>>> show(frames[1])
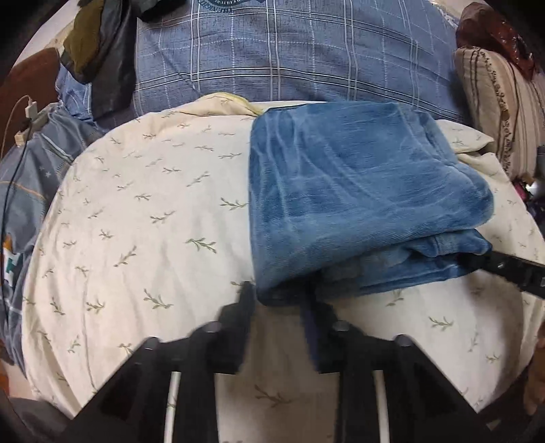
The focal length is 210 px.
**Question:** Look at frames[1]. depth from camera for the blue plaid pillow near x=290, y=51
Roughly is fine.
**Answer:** Approximately 30cm

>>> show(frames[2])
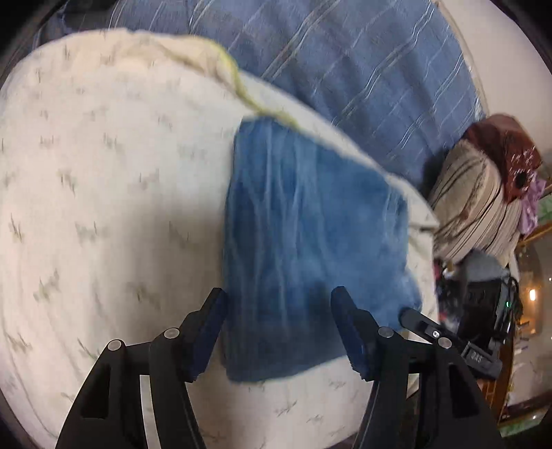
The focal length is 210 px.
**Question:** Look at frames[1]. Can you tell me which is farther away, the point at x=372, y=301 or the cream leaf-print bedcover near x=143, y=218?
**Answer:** The cream leaf-print bedcover near x=143, y=218

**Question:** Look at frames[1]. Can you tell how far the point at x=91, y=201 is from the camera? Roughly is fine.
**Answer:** Approximately 21cm

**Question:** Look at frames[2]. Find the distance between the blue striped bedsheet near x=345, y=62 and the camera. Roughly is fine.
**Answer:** Approximately 27cm

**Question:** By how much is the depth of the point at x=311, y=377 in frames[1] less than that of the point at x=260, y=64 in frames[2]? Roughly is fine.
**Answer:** 14cm

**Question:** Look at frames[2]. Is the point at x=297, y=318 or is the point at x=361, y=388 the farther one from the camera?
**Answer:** The point at x=361, y=388

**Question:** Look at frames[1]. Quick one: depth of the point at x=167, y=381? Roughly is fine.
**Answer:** Approximately 6cm

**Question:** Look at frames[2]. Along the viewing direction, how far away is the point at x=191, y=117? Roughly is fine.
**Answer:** Approximately 19cm

